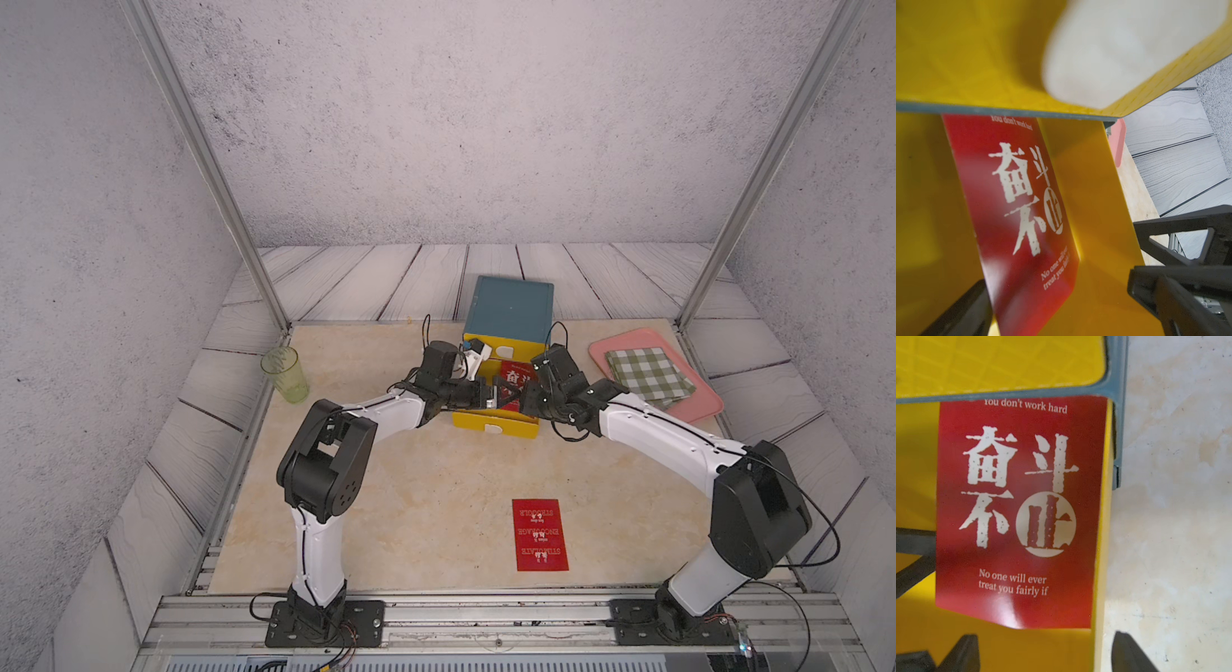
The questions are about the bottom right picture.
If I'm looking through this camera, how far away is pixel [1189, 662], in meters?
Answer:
0.200 m
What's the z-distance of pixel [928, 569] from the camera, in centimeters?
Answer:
15.5 cm
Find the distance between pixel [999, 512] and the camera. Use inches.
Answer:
4.9 in
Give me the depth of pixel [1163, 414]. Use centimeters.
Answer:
22.5 cm
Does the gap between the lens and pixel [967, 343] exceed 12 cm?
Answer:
no
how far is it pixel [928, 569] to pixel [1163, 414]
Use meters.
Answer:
0.215 m
